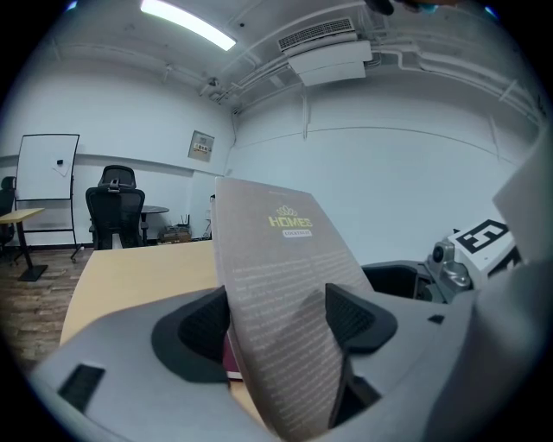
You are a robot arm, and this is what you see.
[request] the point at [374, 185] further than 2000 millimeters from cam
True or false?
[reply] False
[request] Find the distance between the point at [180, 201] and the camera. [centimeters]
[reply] 209.3 centimeters
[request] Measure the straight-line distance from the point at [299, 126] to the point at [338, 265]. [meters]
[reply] 2.100 meters
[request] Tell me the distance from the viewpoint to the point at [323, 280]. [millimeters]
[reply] 104 millimeters
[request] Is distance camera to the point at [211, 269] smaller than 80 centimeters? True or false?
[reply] True
